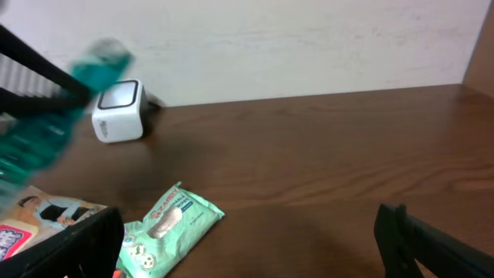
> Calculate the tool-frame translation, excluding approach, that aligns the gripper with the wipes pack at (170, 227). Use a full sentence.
The in-plane displacement from the gripper axis to the wipes pack at (170, 227) amounts to 7.9 cm to the left and 12.2 cm down.
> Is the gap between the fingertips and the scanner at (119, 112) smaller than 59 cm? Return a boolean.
true
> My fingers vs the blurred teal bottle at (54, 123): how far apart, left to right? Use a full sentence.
The sideways correction needed to align the end effector with the blurred teal bottle at (54, 123) is 13.9 cm to the left.
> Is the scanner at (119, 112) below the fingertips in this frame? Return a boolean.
False.
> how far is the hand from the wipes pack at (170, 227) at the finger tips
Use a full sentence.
The separation between the fingertips and the wipes pack at (170, 227) measures 19.2 cm.
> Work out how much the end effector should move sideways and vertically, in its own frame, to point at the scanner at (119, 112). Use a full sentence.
Aligning the claw with the scanner at (119, 112) in the tool frame takes 23.0 cm to the left and 7.4 cm down.
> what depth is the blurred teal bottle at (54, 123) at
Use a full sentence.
The depth at the blurred teal bottle at (54, 123) is 18.0 cm.
